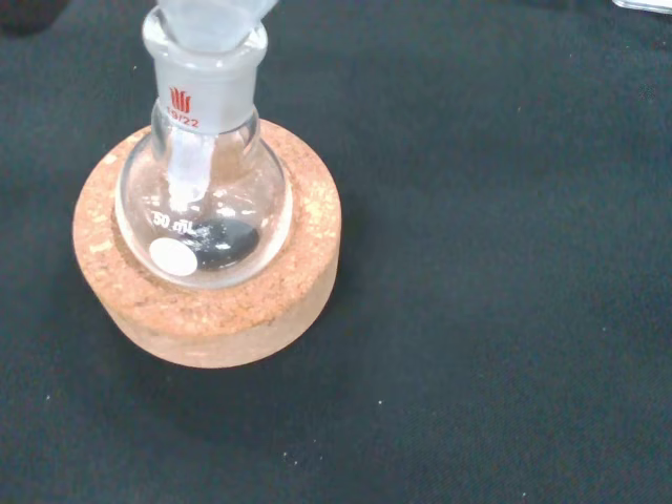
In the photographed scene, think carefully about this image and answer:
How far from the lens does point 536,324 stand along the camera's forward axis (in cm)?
27.3

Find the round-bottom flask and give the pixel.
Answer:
[204,201]

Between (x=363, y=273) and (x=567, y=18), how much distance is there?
204 mm

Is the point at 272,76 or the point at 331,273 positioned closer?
the point at 331,273

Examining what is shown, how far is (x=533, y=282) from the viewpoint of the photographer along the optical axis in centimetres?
28.3

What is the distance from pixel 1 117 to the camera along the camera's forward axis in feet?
1.02

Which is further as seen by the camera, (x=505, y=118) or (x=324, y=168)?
(x=505, y=118)

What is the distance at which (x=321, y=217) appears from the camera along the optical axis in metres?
0.25

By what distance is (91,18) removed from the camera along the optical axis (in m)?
0.35

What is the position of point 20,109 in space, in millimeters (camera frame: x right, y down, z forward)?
(-155, -70, 315)

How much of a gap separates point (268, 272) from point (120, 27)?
0.19 m

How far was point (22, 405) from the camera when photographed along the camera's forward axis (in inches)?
9.71

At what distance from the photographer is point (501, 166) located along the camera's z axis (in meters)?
0.31

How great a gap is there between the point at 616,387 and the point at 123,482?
7.66 inches

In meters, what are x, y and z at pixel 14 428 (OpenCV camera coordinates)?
(-0.122, 0.066, 0.242)

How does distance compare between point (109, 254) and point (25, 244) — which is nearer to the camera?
point (109, 254)

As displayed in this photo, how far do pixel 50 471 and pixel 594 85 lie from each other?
12.29 inches

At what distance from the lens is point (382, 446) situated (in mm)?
246
